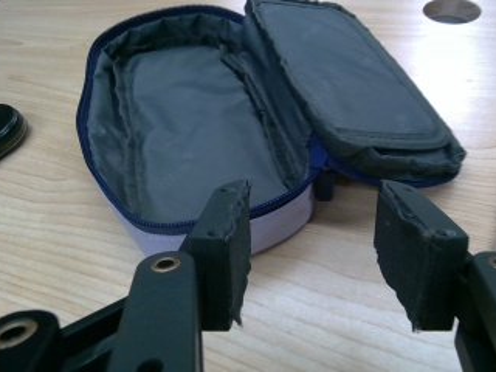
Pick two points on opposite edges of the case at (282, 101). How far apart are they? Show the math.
Real size ≈ 20.4 cm
Edges: (91, 172), (394, 61)
Size in pixels = √((394 - 91)² + (172 - 61)²) = 323 px
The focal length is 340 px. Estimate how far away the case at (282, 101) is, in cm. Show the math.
Depth = focal length × real size / size in pixels = 340 × 20.4 / 323 = 21.5 cm
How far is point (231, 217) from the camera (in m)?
0.081
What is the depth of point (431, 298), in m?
0.073
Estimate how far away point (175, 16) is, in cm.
26.8
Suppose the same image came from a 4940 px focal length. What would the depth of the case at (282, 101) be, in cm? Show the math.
Depth = focal length × real size / size in pixels = 4940 × 20.4 / 323 = 312.0 cm
